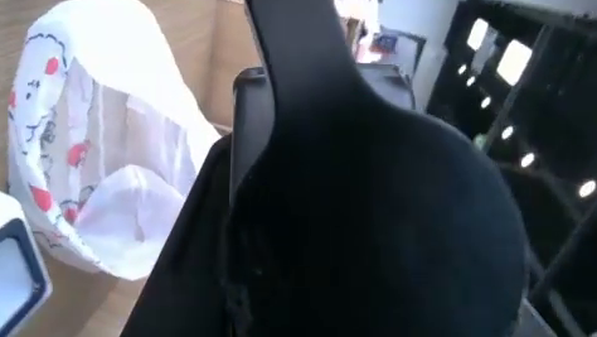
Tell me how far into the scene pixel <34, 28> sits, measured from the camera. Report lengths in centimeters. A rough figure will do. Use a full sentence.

In camera coordinates, pixel <34, 28> has a depth of 31 centimeters.

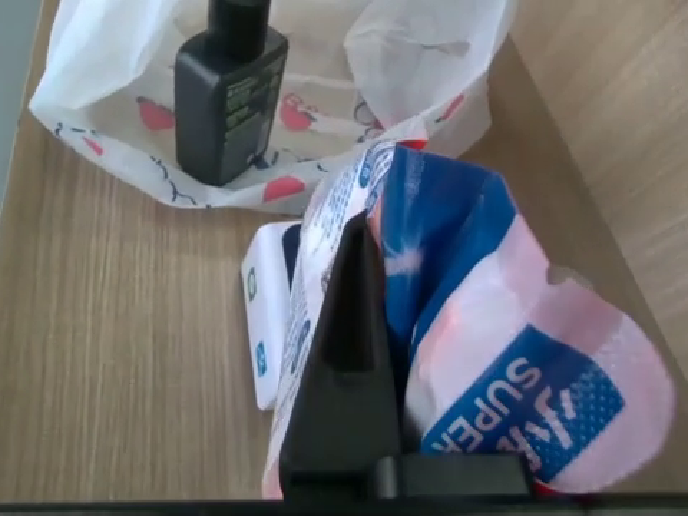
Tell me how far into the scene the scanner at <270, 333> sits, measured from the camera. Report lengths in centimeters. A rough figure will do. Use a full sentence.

In camera coordinates, the scanner at <270, 333> has a depth of 24 centimeters.

